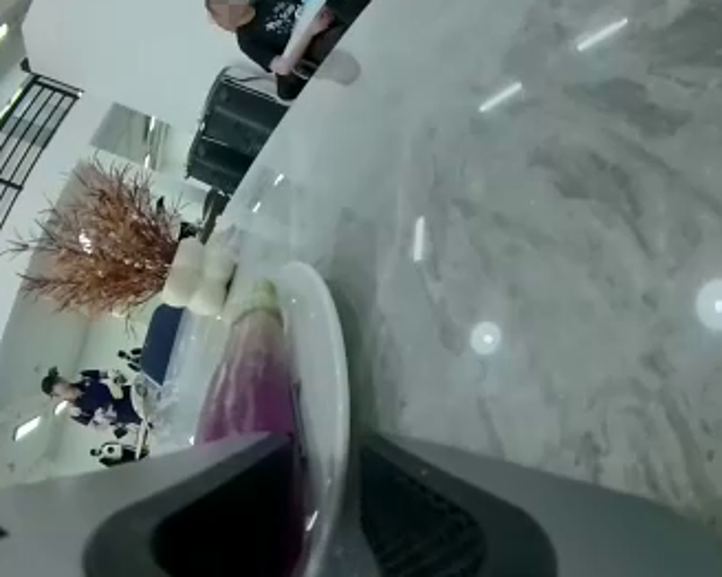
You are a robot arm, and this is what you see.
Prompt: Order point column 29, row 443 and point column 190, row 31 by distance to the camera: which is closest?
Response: Point column 190, row 31

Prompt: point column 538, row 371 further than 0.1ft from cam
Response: Yes

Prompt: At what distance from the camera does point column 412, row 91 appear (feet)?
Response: About 0.6ft

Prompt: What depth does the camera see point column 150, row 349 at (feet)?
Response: About 3.7ft

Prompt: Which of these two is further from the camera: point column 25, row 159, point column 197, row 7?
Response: Point column 25, row 159

